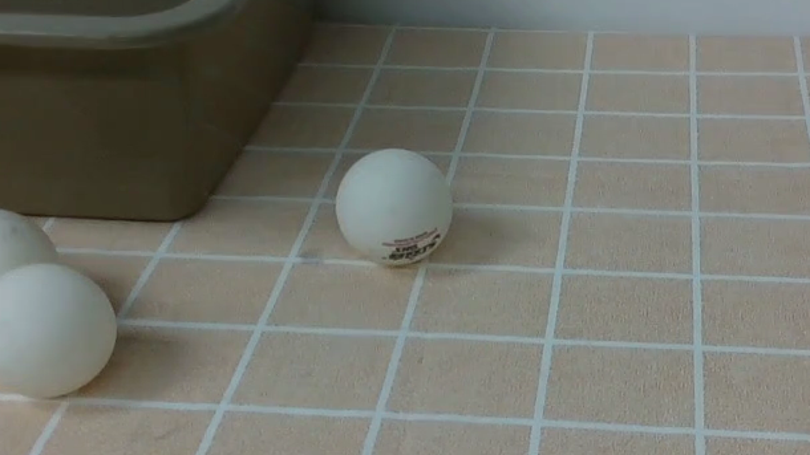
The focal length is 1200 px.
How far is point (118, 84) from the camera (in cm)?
39.1
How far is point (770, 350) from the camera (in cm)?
38.0
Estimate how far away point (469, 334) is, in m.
0.390
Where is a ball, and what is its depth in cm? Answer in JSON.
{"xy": [391, 196], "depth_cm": 40.0}
